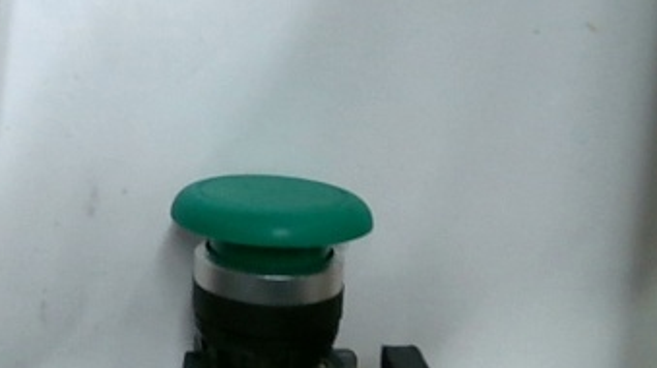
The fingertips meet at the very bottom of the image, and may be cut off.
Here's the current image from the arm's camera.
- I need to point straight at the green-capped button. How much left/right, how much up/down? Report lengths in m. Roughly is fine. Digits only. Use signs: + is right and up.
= (0.02, 0.04)
